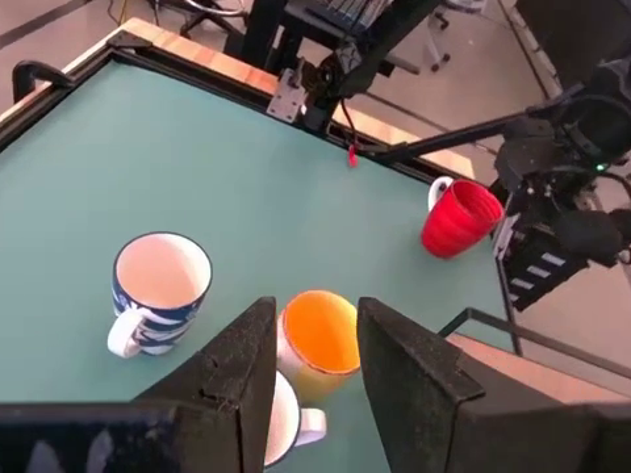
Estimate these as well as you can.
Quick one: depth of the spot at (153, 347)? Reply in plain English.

The spot at (153, 347) sits 394 millimeters from the camera.

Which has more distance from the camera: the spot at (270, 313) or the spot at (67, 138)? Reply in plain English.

Between the spot at (67, 138) and the spot at (270, 313), the object deeper in the scene is the spot at (67, 138).

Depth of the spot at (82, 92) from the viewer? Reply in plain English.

The spot at (82, 92) appears at a camera distance of 624 millimeters.

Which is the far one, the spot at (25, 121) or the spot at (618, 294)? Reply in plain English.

Of the two, the spot at (25, 121) and the spot at (618, 294), the farther is the spot at (618, 294).

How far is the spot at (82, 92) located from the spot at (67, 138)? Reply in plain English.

The 3D distance between the spot at (82, 92) and the spot at (67, 138) comes to 114 millimeters.

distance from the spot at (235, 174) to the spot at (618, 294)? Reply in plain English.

The vector from the spot at (235, 174) to the spot at (618, 294) has a length of 2691 millimeters.

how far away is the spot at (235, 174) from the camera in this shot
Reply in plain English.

Relative to the camera, the spot at (235, 174) sits at a depth of 636 millimeters.

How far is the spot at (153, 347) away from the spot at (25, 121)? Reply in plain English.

From the spot at (153, 347) to the spot at (25, 121) it is 377 millimeters.

